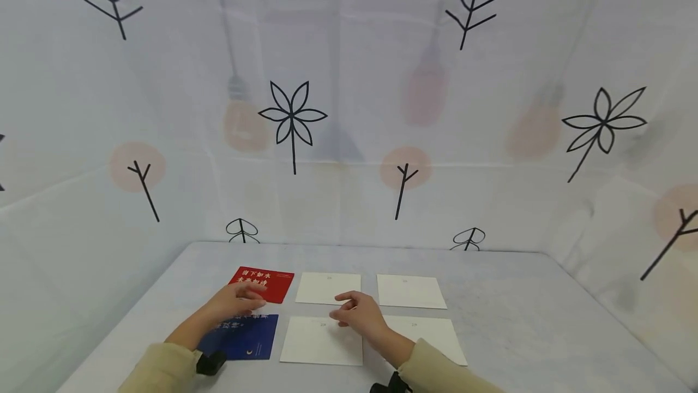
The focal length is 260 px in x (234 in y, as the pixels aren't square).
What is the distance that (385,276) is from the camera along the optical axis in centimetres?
61.9

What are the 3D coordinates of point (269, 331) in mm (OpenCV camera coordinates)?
(-135, 287, 492)

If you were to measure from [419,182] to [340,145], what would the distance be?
0.691ft

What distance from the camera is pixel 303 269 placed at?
2.094 ft

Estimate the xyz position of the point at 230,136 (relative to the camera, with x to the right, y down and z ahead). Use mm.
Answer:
(-243, -147, 568)

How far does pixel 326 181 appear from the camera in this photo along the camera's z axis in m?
0.616

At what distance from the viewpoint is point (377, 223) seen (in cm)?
67.9

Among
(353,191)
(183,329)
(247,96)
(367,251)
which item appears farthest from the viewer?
(367,251)

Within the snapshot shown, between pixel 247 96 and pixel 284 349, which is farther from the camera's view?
pixel 247 96

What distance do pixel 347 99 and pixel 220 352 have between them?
54.6 centimetres

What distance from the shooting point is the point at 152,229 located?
61.0 cm

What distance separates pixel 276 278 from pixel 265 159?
31.1 centimetres

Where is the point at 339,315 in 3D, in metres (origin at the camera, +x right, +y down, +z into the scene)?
(0.000, 0.226, 0.440)

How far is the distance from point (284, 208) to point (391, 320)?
14.80 inches

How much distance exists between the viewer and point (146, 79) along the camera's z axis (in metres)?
0.493

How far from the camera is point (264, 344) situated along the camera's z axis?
46.7 cm

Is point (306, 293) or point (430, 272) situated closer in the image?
point (306, 293)

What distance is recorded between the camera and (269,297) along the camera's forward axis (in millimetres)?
555

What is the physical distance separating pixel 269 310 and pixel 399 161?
45.0cm

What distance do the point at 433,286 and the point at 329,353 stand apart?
28.7 centimetres

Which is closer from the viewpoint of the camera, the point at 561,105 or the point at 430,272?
the point at 561,105

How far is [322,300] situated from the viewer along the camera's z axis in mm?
549

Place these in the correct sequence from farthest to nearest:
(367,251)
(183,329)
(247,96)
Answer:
(367,251) → (247,96) → (183,329)
